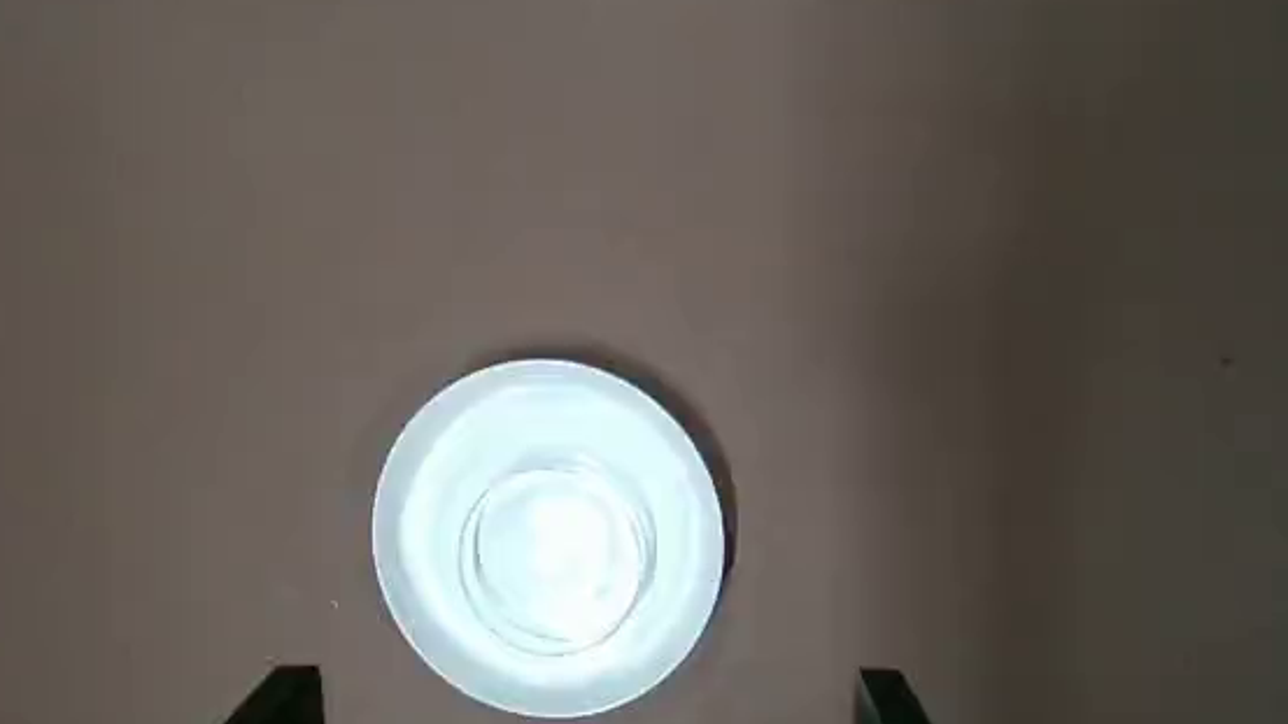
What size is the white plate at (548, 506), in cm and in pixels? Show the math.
Real size ≈ 18.4 cm
Opposite edges: (549, 362), (549, 715)
Size in the image = 715 − 362 = 353 px
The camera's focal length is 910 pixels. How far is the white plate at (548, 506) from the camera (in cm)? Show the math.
Depth = focal length × real size / size in the image = 910 × 18.4 / 353 = 47.4 cm
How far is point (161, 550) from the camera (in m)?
0.514
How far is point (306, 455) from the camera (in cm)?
49.7
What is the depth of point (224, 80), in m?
0.494
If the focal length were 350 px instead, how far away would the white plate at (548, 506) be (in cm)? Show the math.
Depth = focal length × real size / size in the image = 350 × 18.4 / 353 = 18.2 cm
